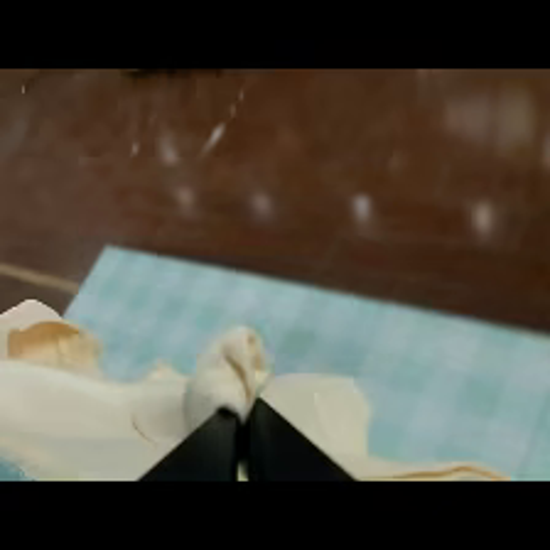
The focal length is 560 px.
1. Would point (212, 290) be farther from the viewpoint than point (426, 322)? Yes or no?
yes
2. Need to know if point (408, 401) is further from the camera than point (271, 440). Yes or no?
yes
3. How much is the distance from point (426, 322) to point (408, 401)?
98 mm
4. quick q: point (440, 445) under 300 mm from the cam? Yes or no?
no
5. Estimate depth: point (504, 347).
599 mm
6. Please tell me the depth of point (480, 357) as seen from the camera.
611 mm
